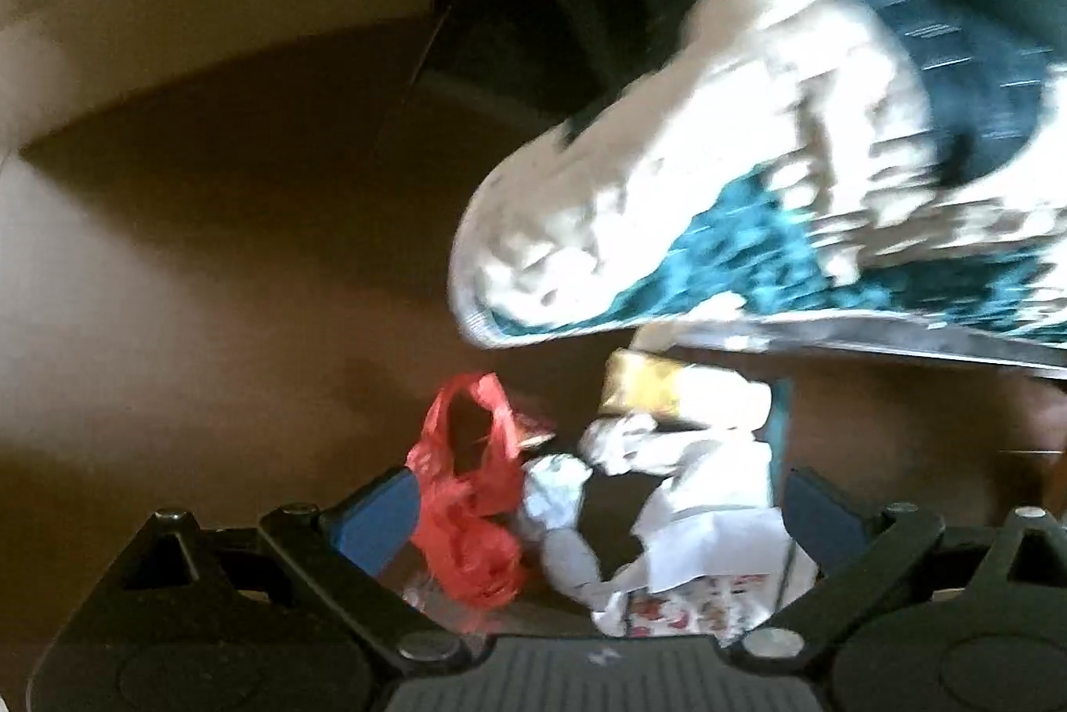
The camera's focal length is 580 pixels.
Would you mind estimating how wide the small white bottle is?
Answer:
0.045 m
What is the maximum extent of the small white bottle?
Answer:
0.140 m
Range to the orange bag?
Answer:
0.410 m
